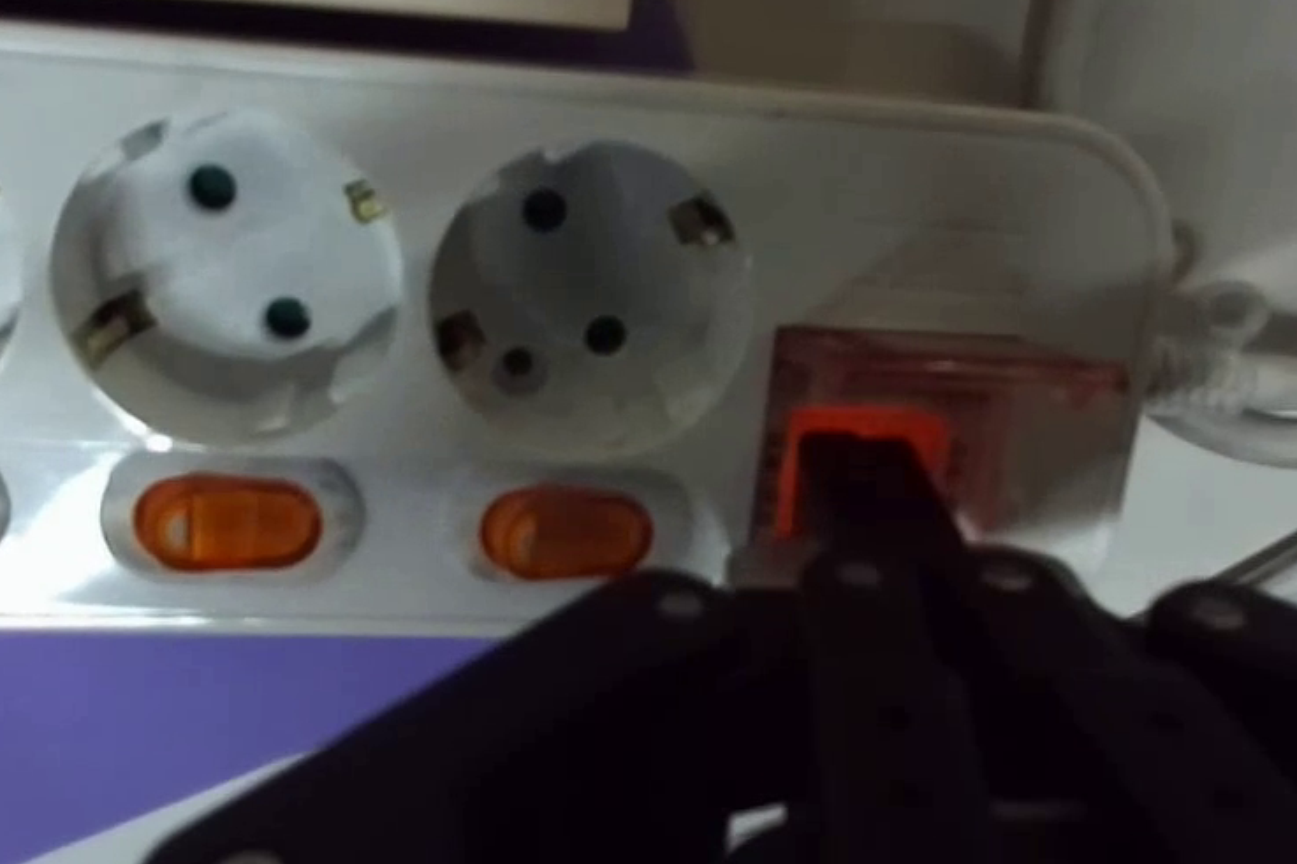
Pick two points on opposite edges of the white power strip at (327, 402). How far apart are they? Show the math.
Actual size ≈ 7.2 cm
Edges: (324, 628), (334, 55)
Size in pixels = √((334 − 324)² + (628 − 55)²) = 573 px
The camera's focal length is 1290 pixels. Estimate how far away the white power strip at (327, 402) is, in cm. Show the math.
Depth = focal length × actual size ÷ size in pixels = 1290 × 7.2 ÷ 573 = 16.2 cm
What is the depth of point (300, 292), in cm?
16.9
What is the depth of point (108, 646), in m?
0.20
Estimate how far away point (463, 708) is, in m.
0.10
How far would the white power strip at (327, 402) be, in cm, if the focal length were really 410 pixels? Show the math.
Depth = focal length × actual size ÷ size in pixels = 410 × 7.2 ÷ 573 = 5.2 cm
